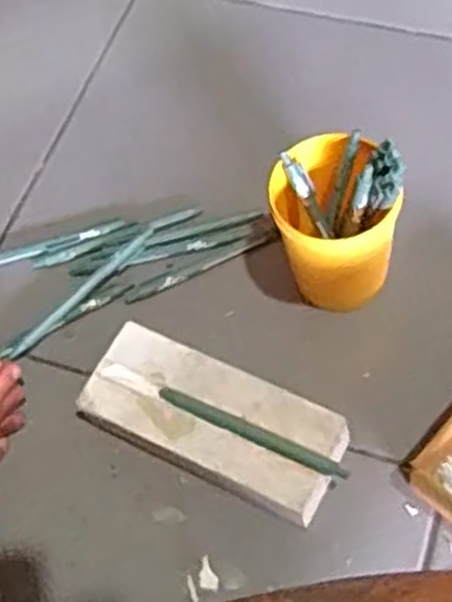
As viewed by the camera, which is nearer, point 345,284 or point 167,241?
point 345,284

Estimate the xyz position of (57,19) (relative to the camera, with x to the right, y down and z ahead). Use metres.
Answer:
(-0.165, -0.278, 0.812)

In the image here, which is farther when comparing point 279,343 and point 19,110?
point 19,110

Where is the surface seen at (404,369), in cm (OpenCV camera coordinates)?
(13.8, 5.2, 62.9)

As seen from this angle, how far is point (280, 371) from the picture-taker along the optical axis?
64.8cm

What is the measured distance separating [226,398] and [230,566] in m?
0.13

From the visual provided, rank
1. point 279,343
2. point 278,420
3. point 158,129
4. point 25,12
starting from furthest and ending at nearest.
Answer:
point 25,12 > point 158,129 > point 279,343 > point 278,420

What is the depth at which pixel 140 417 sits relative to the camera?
58.4 centimetres

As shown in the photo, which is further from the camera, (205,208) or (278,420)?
(205,208)

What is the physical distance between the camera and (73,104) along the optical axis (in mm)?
768

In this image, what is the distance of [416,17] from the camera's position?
746 mm

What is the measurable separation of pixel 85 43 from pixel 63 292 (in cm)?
26.7

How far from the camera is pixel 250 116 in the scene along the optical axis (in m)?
0.72

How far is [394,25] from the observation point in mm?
745

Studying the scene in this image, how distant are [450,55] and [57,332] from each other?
16.49 inches

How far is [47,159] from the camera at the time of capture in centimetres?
74.1

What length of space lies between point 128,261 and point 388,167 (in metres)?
0.24

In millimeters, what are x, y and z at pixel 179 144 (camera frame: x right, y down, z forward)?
(-40, -138, 721)

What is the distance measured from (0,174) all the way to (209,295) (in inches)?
8.92

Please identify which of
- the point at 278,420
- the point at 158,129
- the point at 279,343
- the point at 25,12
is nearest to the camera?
the point at 278,420

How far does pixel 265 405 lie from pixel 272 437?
22 mm

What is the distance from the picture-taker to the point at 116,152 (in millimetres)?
734

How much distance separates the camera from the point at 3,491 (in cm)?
63.1
